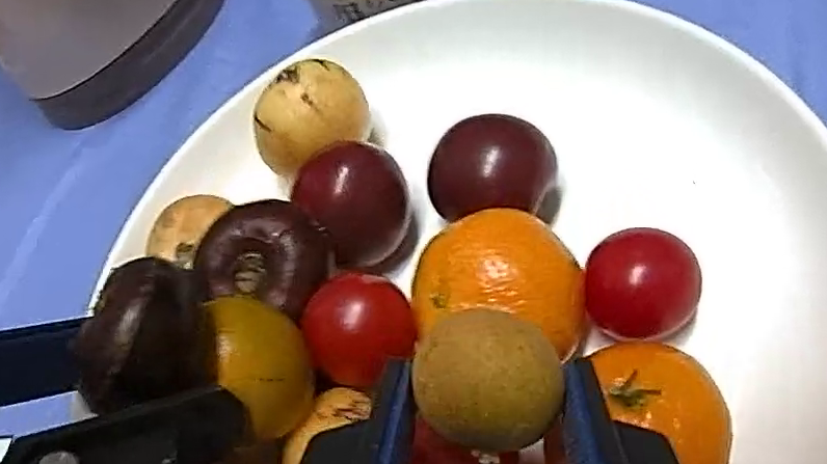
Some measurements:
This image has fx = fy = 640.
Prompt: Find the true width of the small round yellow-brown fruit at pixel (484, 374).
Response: 1 in

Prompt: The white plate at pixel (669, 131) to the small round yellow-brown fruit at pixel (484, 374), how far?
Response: 5 in

